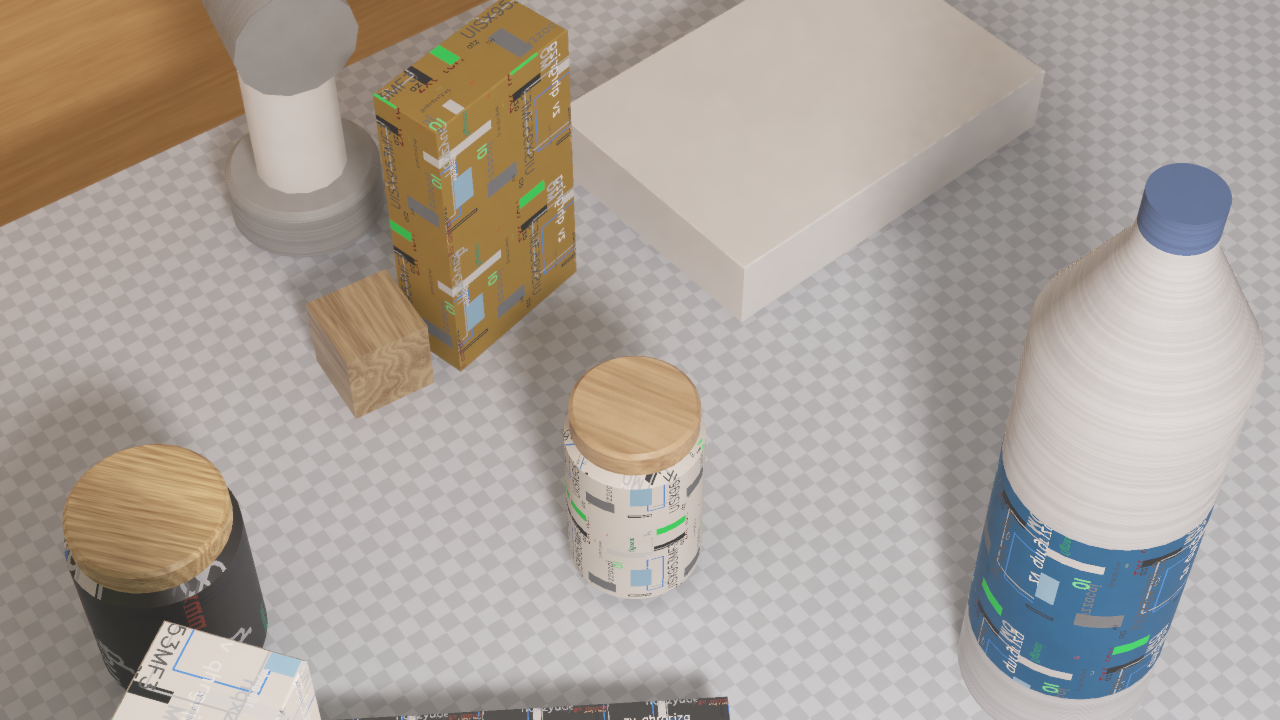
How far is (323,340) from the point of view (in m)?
1.05

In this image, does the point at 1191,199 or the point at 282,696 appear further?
the point at 1191,199

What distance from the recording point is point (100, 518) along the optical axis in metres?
0.89

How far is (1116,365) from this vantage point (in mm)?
759

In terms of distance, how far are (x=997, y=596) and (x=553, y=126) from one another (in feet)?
1.05

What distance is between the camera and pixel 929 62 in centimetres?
116.6

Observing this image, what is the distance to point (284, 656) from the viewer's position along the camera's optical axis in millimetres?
672

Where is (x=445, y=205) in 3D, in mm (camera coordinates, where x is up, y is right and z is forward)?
(73, -91, 985)

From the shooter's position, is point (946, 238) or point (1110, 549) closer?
point (1110, 549)

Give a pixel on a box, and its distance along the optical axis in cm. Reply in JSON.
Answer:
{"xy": [481, 177], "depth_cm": 99.8}

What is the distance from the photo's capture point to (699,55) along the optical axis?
1169 mm

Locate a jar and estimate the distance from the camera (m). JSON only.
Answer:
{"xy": [159, 553], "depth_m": 0.883}

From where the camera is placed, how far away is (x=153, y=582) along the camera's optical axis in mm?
881

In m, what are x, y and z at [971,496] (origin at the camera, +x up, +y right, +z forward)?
(-0.067, 0.163, 1.031)

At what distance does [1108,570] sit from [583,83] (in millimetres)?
504

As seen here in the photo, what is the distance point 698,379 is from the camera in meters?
1.08

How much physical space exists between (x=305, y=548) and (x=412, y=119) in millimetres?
216

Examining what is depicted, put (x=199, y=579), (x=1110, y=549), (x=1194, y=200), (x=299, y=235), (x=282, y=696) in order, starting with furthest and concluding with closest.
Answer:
(x=299, y=235) → (x=199, y=579) → (x=1110, y=549) → (x=1194, y=200) → (x=282, y=696)

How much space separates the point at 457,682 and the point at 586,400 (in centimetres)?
14.9
